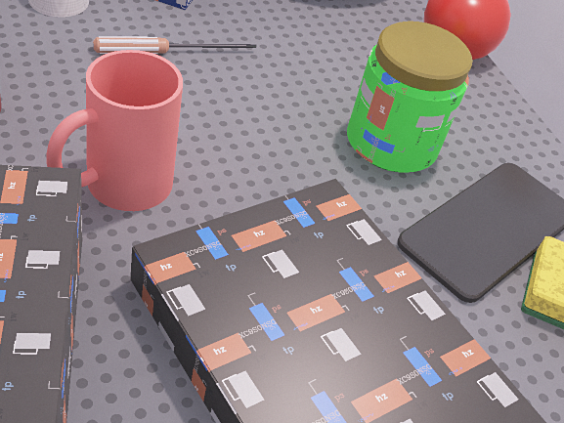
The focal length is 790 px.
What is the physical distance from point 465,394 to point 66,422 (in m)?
0.24

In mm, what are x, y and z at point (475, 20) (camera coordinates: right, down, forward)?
(184, -182, 753)

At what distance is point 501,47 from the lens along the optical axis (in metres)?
1.14

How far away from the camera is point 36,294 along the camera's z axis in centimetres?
43.9

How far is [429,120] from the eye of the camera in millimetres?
627

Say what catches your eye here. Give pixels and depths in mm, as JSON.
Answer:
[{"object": "mug", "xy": [127, 133], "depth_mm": 536}, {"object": "screwdriver", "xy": [150, 44], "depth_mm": 718}, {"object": "box", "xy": [4, 347], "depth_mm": 413}]

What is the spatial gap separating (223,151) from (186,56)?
13.1 cm

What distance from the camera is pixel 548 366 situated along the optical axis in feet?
1.83

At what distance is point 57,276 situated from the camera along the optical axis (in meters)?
0.45

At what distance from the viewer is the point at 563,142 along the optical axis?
1.05 m

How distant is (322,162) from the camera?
666 millimetres

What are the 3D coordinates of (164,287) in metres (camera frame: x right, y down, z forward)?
(-0.075, 0.049, 0.504)

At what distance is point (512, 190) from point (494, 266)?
0.09 m

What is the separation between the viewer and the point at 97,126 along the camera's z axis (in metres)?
0.54
